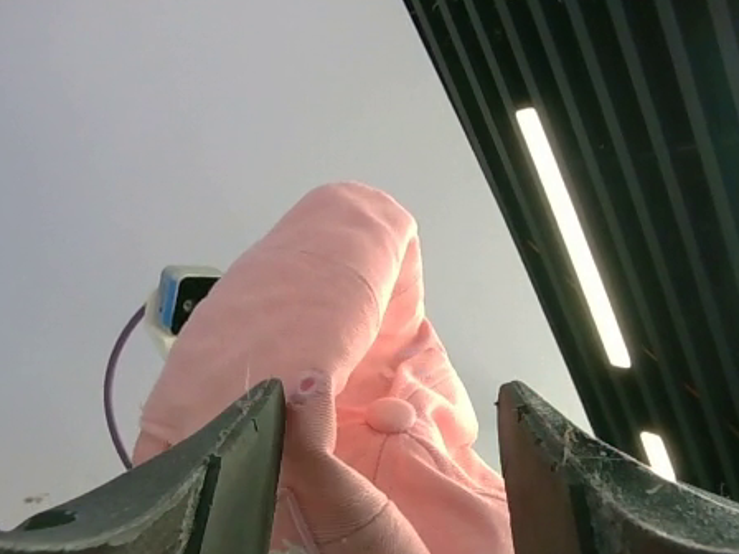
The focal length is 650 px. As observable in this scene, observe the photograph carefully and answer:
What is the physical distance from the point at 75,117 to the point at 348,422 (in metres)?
0.64

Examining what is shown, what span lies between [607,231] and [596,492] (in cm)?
288.4

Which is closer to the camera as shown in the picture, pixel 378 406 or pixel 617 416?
pixel 378 406

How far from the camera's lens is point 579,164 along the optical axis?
8.897 feet

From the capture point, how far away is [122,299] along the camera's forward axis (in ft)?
2.50

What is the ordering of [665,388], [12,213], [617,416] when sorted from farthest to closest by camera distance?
[617,416]
[665,388]
[12,213]

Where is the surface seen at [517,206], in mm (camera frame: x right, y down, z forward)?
(706, -332, 3080)

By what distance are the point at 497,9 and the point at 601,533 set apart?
2.73 metres

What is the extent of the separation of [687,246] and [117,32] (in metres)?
2.15

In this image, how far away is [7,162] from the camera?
70.2 centimetres

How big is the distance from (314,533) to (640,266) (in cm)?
270.0

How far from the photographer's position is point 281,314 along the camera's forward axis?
20.4cm

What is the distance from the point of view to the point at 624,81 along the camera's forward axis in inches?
89.43

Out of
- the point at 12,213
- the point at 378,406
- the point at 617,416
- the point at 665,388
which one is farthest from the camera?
the point at 617,416

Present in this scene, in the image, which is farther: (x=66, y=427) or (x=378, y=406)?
(x=66, y=427)

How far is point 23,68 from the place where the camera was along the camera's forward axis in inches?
27.70

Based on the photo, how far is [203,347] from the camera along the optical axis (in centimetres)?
20.9

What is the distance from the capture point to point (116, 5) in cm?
73.9

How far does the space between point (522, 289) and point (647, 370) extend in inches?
84.87

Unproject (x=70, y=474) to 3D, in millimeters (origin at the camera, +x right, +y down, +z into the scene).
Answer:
(-349, 230, 745)

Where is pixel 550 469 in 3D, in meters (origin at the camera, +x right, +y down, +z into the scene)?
(0.028, 0.029, 0.096)

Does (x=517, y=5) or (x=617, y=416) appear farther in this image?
(x=617, y=416)

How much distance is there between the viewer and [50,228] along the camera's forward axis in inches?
28.51
